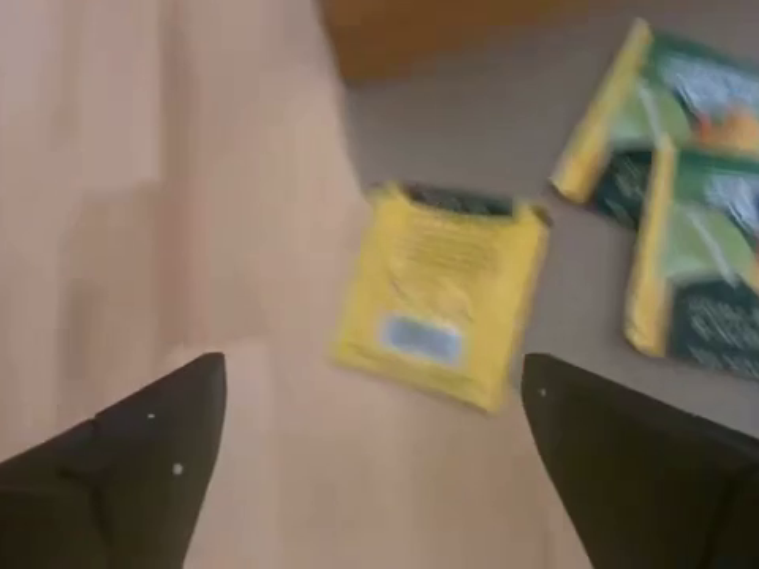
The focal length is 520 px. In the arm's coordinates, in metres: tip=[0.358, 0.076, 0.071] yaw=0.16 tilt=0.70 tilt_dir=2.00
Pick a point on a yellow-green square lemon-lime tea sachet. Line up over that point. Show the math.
Yellow-green square lemon-lime tea sachet: at (441, 286)
Where the gripper would land: (409, 406)
Gap right in the image ≈ 0.015 m
Gap up in the image ≈ 0.041 m
Image right, in the arm's axes = (cos(yaw), sin(yaw)) = (cos(0.16), sin(0.16)) = (0.987, 0.159)
Image up, in the arm's axes = (-sin(yaw), cos(yaw)) = (-0.159, 0.987)
Move = gap right × image right + gap up × image up = 0.015 × (0.987, 0.159) + 0.041 × (-0.159, 0.987) = (0.008, 0.043) m
Target = tip + move = (0.358, 0.076) + (0.008, 0.043) = (0.366, 0.119) m
Distance to move = √(0.008² + 0.043²) = 0.044 m
Already lined up (within 0.02 m)? 0.044 ≥ 0.02, so no
